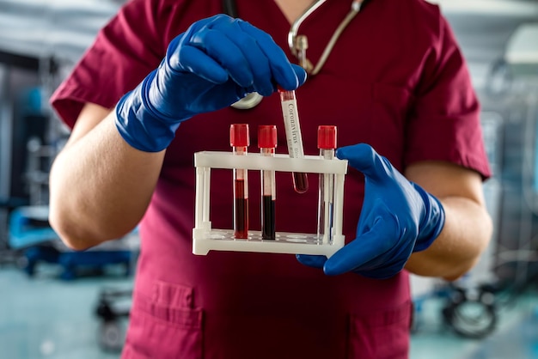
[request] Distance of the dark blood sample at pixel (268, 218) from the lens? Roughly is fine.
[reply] 81cm, roughly.
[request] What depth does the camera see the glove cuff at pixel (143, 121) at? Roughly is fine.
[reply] Around 78cm.
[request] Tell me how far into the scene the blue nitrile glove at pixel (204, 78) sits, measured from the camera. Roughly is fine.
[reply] The depth is 74cm.
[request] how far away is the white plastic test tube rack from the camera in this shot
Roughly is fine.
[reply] That's 81cm.
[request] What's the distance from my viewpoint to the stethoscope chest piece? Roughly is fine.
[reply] 89cm, roughly.
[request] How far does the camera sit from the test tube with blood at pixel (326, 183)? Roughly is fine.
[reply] Around 81cm.
